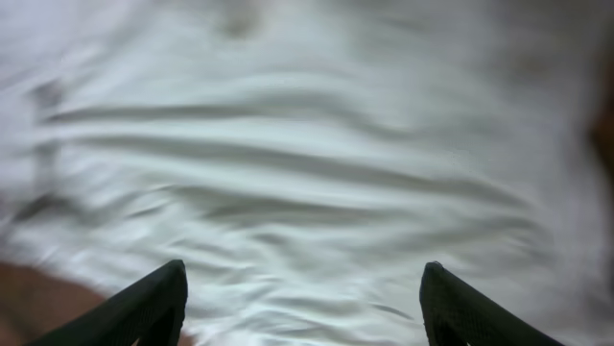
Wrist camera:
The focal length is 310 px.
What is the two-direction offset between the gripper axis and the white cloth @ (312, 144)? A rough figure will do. 0 cm to the right, 1 cm up
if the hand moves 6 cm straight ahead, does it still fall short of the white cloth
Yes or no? yes
